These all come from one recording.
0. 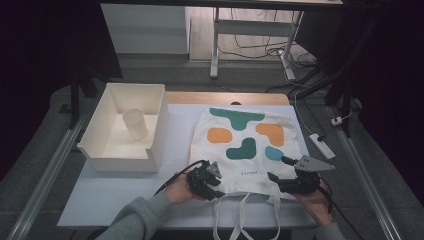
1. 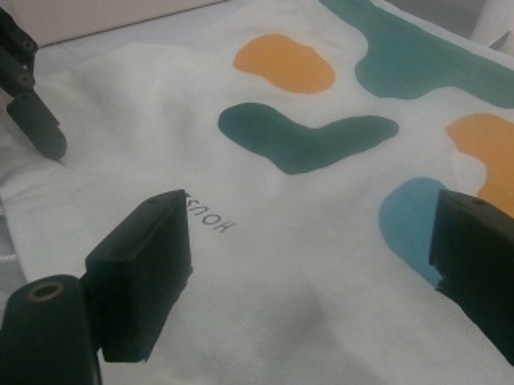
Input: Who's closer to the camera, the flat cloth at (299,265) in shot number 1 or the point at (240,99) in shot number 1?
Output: Pretty sure it's the flat cloth at (299,265) in shot number 1.
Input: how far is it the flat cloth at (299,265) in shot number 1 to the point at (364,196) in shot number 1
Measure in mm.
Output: It comes to 53 millimeters.
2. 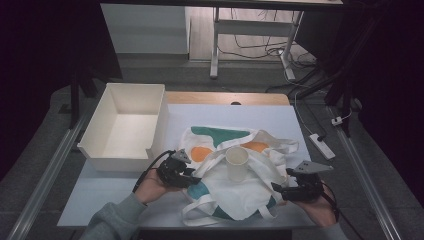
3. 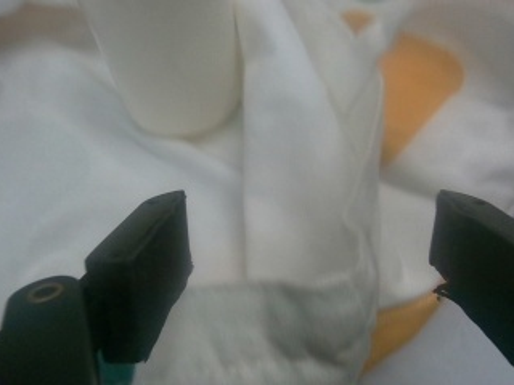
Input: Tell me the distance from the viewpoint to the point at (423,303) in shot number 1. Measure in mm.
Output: 146 millimeters, roughly.
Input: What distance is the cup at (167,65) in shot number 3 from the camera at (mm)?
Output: Roughly 161 millimeters from the viewpoint.
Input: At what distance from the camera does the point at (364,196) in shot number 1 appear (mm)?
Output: Estimated at 179 millimeters.
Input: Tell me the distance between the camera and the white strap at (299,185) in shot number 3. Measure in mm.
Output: Looks like 139 millimeters.
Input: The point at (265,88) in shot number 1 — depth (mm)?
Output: Depth: 280 millimeters.
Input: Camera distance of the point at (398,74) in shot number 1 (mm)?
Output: About 283 millimeters.
